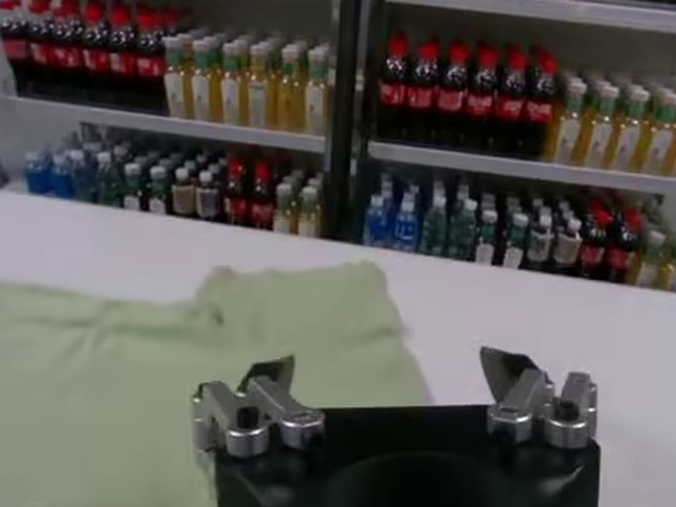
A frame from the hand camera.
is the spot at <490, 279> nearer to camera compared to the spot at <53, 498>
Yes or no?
No
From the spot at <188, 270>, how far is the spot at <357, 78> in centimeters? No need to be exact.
77 centimeters
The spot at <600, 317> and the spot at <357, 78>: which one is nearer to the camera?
The spot at <600, 317>
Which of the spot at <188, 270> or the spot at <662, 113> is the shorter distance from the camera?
The spot at <188, 270>
